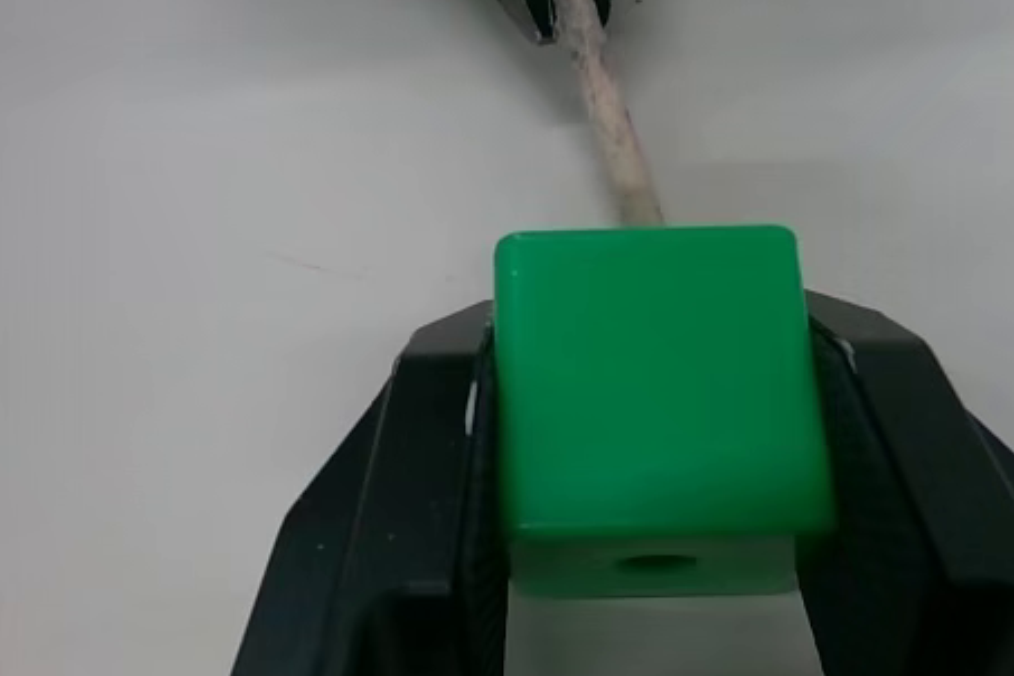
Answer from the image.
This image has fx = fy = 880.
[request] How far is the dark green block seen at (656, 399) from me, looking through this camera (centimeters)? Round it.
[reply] about 7 cm
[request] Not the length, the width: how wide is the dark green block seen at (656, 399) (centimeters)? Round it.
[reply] about 3 cm
